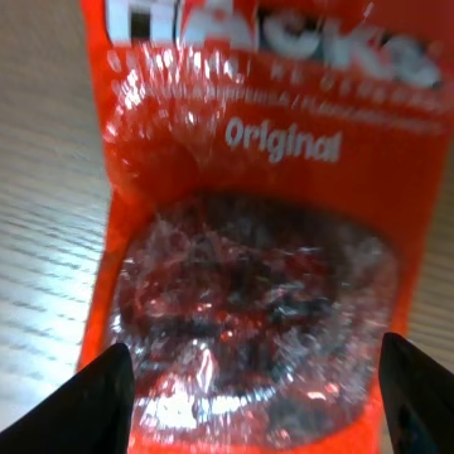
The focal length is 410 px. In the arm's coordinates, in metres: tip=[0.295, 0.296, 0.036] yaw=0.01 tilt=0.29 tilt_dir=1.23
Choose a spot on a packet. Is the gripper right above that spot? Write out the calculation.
Packet: pixel (280, 105)
Where the gripper would land: (240, 343)
Gap right in the image ≈ 0.010 m
Gap up in the image ≈ 0.062 m
Image right, in the arm's axes = (cos(yaw), sin(yaw)) = (cos(0.01), sin(0.01)) = (1.000, 0.010)
Image up, in the arm's axes = (-sin(yaw), cos(yaw)) = (-0.010, 1.000)
Move = gap right * image right + gap up * image up = 0.010 * (1.000, 0.010) + 0.062 * (-0.010, 1.000) = (0.009, 0.062) m
New position = tip + move = (0.295, 0.296) + (0.009, 0.062) = (0.304, 0.358) m
Distance to move = sqrt(0.009^2 + 0.062^2) = 0.063 m
Lined up (within 0.02 m)? 0.063 >= 0.02, so no
